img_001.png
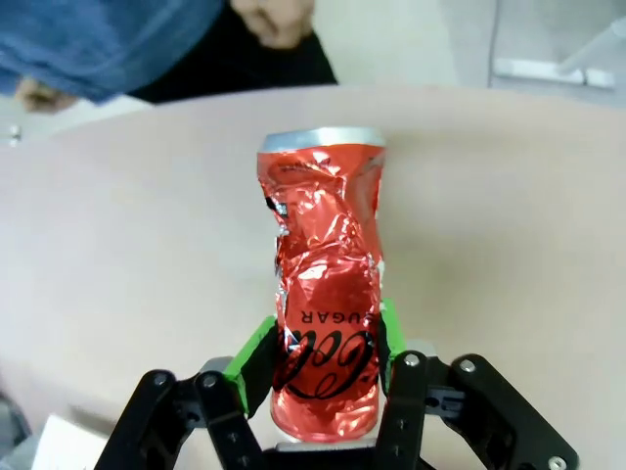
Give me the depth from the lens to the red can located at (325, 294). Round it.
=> 13 cm
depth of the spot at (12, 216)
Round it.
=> 30 cm
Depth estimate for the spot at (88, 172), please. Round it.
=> 26 cm
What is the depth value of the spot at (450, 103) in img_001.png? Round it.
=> 20 cm
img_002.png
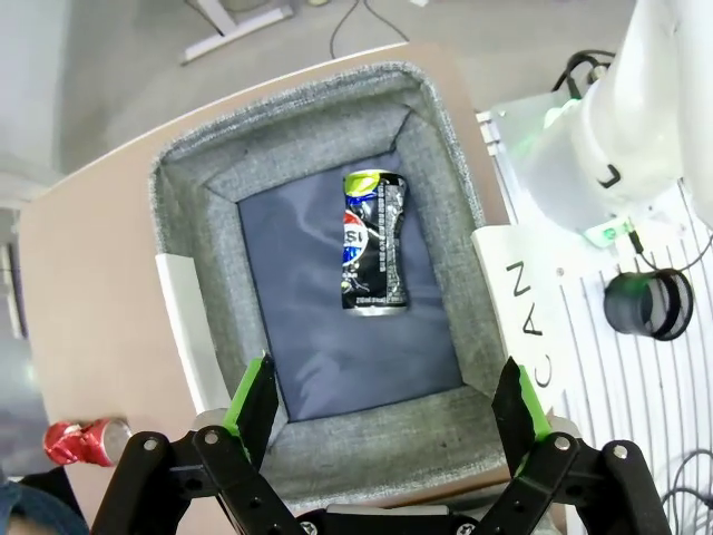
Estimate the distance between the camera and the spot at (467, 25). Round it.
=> 125 cm
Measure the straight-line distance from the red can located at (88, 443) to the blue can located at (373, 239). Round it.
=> 37 cm
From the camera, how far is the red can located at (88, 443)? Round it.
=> 34 cm
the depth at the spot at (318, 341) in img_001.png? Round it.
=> 13 cm
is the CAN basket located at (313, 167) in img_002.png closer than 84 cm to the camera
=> yes
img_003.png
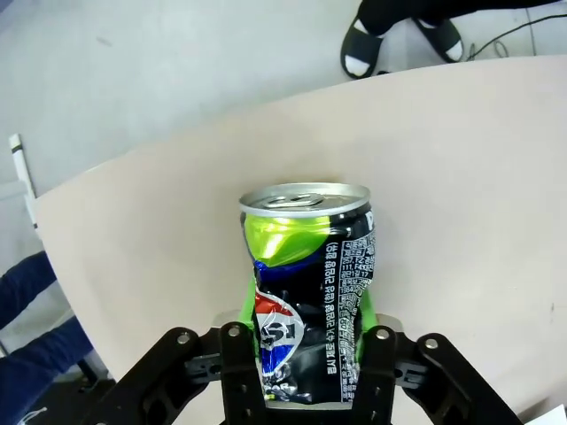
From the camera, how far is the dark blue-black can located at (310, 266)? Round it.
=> 11 cm
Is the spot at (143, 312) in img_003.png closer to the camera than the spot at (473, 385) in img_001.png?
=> no
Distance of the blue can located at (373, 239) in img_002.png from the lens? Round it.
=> 31 cm
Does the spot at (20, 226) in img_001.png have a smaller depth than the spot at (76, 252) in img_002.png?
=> yes
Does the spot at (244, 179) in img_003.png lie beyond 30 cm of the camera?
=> no
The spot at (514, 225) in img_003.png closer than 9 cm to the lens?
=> no
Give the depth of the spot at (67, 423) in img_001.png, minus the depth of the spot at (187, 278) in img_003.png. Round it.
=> 11 cm
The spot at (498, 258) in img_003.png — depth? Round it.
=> 16 cm
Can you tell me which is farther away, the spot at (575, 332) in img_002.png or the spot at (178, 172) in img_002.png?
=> the spot at (575, 332) in img_002.png
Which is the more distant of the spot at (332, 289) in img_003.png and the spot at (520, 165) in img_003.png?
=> the spot at (520, 165) in img_003.png
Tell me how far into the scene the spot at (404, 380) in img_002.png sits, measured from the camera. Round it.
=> 33 cm
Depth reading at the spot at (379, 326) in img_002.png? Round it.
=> 34 cm
